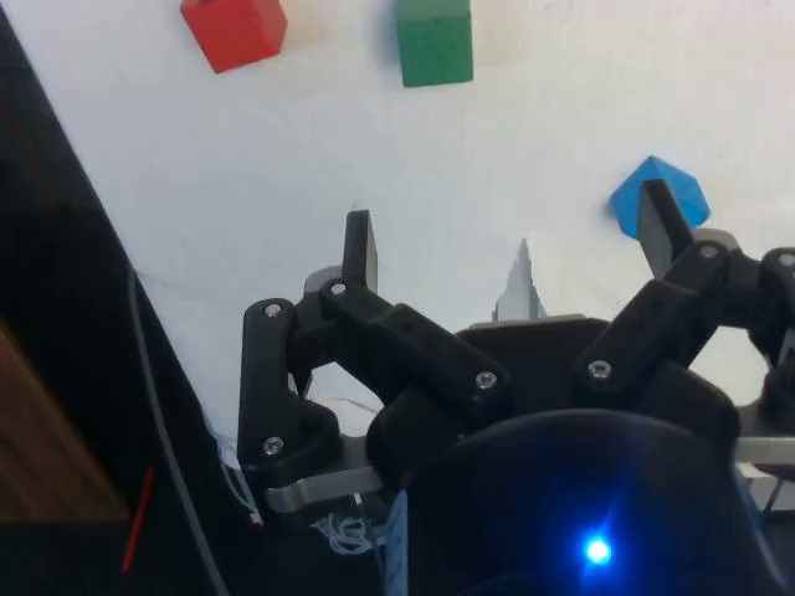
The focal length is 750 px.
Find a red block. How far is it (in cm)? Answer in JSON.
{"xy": [232, 27], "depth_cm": 49.4}
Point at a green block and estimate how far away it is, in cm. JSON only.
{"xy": [436, 44], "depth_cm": 49.9}
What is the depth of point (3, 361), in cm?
120.9
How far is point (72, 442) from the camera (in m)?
1.362
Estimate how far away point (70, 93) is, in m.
0.593
